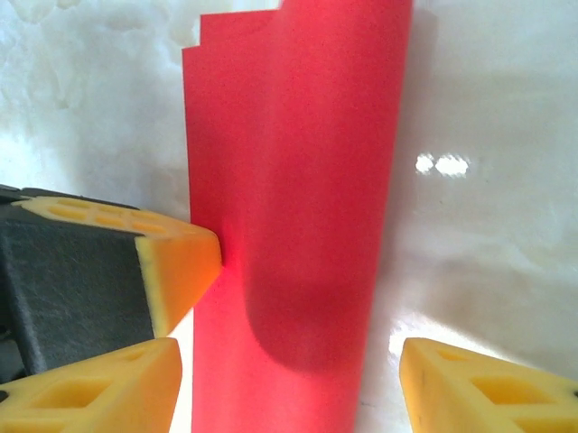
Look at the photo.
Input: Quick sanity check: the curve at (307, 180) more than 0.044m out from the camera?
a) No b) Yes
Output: b
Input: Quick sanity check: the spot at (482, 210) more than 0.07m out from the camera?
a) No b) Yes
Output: b
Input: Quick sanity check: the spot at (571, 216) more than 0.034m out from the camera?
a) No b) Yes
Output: b
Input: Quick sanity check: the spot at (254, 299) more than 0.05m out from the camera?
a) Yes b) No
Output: a
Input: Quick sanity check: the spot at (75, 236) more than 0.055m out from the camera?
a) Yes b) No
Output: a
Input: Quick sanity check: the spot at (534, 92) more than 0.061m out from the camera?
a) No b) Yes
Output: b
